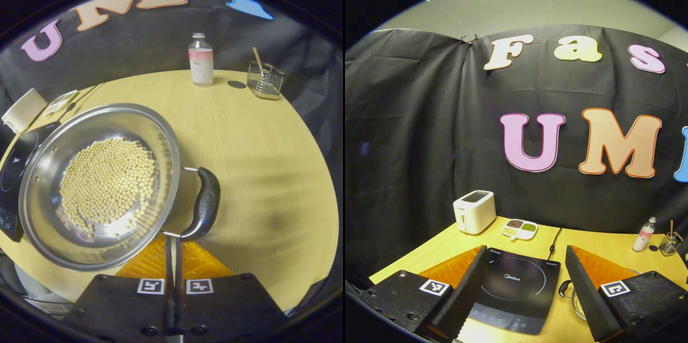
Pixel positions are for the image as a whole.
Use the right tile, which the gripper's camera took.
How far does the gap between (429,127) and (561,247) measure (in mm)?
906

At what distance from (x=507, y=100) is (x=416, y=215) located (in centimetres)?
80.2

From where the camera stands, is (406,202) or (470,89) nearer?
(406,202)

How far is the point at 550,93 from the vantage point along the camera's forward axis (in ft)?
2.114

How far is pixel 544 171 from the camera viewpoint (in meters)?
0.722

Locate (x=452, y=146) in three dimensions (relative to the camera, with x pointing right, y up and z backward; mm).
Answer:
(-372, 168, -882)

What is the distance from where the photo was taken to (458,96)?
0.846 m

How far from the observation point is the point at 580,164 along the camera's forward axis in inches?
25.55

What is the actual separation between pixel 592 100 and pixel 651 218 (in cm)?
61.2

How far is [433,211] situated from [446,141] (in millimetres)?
446

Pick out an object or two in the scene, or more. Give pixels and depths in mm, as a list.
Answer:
- white toaster (474, 211): 629 mm
- cooktop (515, 290): 327 mm

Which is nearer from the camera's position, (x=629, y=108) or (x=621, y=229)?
(x=629, y=108)

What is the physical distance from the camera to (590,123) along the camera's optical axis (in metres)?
0.595

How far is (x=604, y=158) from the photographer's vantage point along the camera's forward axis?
60.3 cm

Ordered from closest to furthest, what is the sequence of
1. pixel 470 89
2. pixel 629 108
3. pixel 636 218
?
1. pixel 629 108
2. pixel 636 218
3. pixel 470 89

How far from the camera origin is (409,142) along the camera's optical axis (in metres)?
0.647

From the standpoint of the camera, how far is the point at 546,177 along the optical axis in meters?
0.724

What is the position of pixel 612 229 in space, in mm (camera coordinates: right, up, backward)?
(470, -327, -652)
